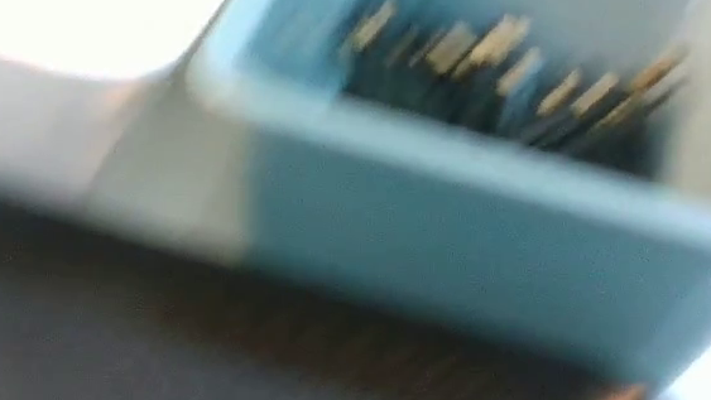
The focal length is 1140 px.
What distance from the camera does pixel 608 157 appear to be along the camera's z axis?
580mm

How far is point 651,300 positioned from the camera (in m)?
0.41

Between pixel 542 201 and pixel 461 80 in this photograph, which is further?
pixel 461 80

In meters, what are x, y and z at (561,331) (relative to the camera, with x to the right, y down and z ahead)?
(0.075, 0.048, 0.431)

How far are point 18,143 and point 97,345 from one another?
3.38 inches

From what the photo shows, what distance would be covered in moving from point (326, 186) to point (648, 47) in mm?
281

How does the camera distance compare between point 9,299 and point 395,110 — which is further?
point 395,110

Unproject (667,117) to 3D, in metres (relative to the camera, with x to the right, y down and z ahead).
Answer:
(0.153, -0.040, 0.593)

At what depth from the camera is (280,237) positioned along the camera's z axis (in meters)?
0.43

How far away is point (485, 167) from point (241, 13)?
11.0cm

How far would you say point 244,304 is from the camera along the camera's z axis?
436 millimetres

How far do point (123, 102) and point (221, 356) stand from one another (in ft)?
0.32

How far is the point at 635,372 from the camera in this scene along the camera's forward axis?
43.9 centimetres

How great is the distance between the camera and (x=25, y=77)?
1.307 ft

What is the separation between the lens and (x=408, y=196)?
400 millimetres

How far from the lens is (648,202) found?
0.39m

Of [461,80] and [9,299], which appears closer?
[9,299]

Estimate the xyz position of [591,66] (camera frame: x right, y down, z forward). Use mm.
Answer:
(125, -71, 632)

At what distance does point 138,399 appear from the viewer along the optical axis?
386 mm

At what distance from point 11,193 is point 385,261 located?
155mm

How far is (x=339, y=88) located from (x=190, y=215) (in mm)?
131
